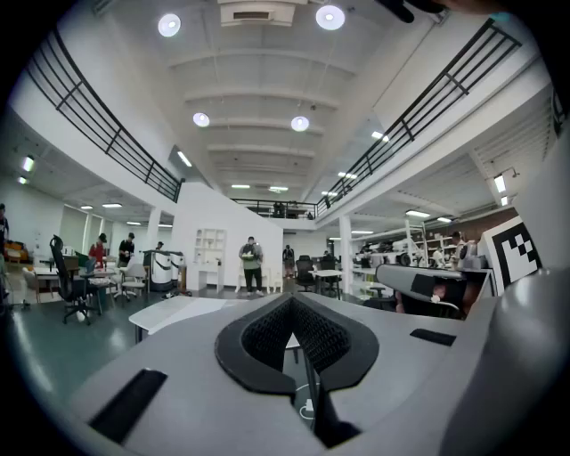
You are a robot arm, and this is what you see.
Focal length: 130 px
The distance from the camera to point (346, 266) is three hundred fifty-one centimetres.
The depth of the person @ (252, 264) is three hundred forty-eight centimetres.
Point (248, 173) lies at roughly seven hundred twenty-eight centimetres from the camera.
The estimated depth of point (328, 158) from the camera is four hundred ninety-nine centimetres.
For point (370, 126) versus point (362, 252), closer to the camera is point (362, 252).
